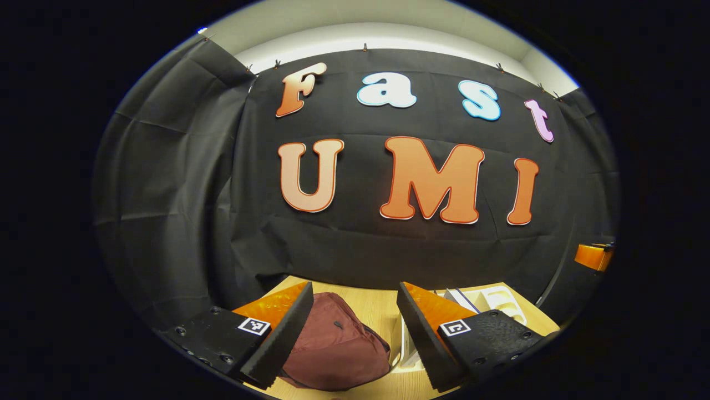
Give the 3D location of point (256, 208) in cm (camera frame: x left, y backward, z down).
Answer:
(44.4, -72.1, 2.3)

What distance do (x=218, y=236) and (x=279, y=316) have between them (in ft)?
2.48

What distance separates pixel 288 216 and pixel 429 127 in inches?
26.59

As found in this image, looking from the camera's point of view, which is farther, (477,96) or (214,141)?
(214,141)

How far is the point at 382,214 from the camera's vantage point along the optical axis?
1.964 ft

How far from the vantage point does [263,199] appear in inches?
28.42

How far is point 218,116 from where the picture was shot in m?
0.57

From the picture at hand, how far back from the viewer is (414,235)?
59.7 cm

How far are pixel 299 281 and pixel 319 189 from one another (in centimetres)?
47.8

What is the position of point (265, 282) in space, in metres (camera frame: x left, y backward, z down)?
(0.426, -0.703, 0.432)

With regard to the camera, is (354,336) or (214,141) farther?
(214,141)

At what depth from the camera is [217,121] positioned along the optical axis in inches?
22.52

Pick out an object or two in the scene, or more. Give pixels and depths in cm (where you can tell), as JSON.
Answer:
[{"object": "wooden worktop", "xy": [371, 311], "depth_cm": 52.1}, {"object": "white bookshelf", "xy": [499, 303]}]

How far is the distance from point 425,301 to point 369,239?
0.54 meters

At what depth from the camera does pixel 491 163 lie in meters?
0.46

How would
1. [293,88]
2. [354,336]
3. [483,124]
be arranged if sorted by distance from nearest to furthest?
[354,336] → [483,124] → [293,88]

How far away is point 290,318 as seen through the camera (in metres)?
0.08

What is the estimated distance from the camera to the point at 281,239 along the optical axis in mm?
730
